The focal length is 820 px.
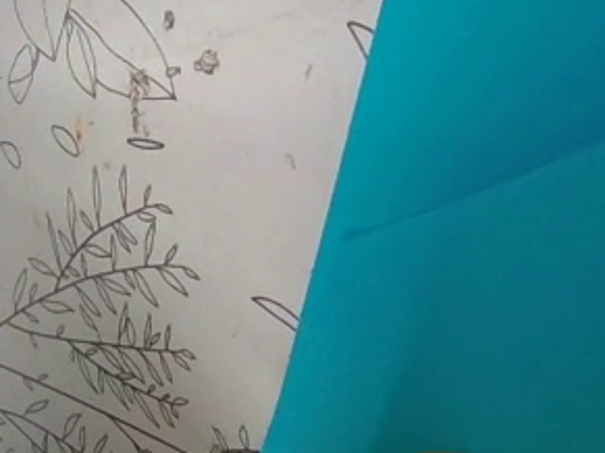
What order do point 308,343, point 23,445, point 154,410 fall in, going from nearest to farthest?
point 308,343, point 154,410, point 23,445

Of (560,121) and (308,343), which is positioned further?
(308,343)

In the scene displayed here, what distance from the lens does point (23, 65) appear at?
139mm

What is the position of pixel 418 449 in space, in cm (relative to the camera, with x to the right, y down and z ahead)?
(1.3, 2.5, 9.3)

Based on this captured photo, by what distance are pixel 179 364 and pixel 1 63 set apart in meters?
0.06

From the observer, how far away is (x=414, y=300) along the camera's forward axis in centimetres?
9.1

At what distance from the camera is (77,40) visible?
12.9cm

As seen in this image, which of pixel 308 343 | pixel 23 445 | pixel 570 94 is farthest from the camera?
pixel 23 445

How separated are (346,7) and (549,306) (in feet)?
0.14

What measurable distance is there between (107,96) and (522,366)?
76mm

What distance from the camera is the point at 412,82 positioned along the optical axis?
0.09 m

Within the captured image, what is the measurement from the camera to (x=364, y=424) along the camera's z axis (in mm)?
97

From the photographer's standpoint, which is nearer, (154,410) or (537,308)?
(537,308)

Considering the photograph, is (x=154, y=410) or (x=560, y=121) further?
(x=154, y=410)

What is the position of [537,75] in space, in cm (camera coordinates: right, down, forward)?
(2.3, -1.5, 7.9)

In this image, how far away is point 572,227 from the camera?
0.259 ft

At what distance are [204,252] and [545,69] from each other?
59 millimetres

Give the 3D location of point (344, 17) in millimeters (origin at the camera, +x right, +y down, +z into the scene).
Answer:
(5, -25, 97)

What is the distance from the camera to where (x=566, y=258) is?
0.08 m

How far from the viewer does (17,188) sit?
0.479ft

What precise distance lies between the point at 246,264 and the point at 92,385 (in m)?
0.04

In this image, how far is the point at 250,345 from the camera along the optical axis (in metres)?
0.12
